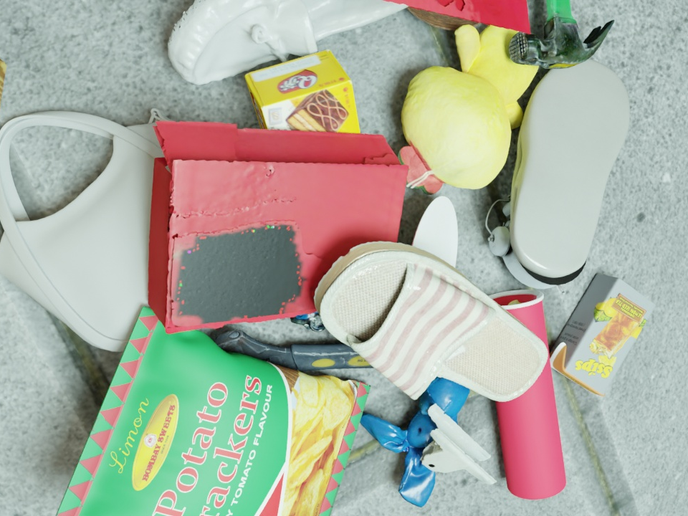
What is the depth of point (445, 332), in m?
0.562
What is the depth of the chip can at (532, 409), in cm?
72.9
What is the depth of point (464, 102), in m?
0.623
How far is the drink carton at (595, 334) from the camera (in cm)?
76.2
